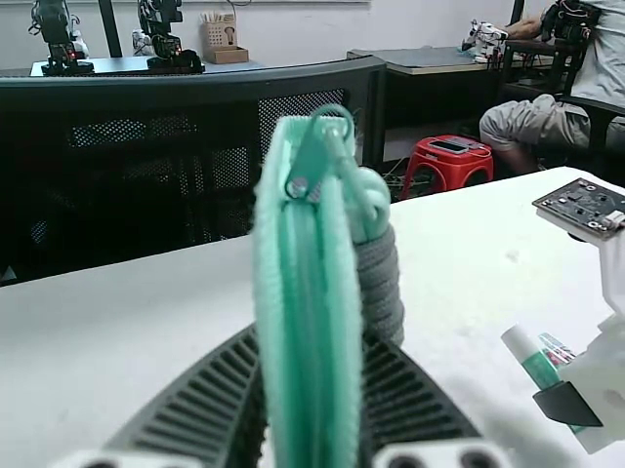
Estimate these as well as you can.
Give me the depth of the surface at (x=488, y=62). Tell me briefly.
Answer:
About 205.5 centimetres.
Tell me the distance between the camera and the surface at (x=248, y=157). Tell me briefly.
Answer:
Maybe 55.6 centimetres.
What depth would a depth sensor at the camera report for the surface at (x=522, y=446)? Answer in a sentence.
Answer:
The depth is 29.5 centimetres.
